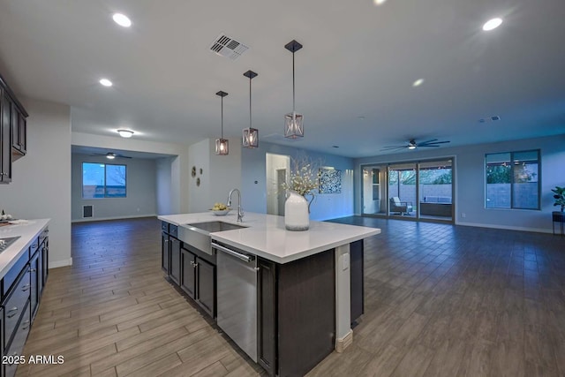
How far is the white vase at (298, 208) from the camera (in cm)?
219.5
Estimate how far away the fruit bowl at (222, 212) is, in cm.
341.6
